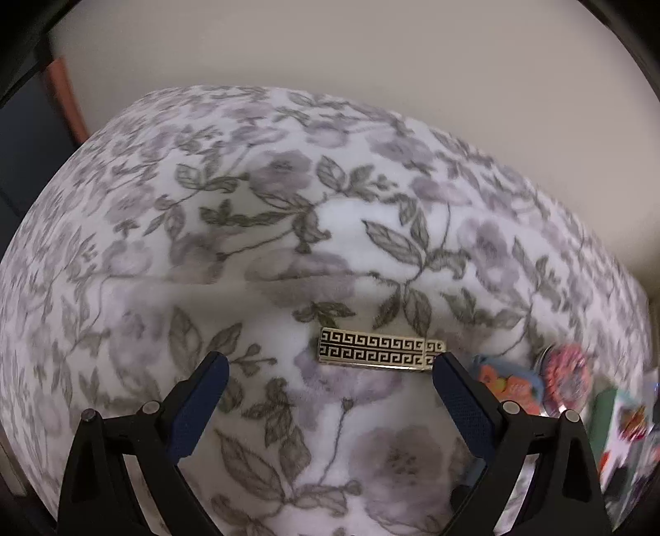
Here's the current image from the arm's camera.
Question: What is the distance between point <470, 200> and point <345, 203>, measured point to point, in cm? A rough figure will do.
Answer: 14

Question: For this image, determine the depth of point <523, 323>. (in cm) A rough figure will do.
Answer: 17

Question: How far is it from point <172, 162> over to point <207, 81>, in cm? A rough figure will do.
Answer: 28

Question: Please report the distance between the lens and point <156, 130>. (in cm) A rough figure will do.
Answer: 26

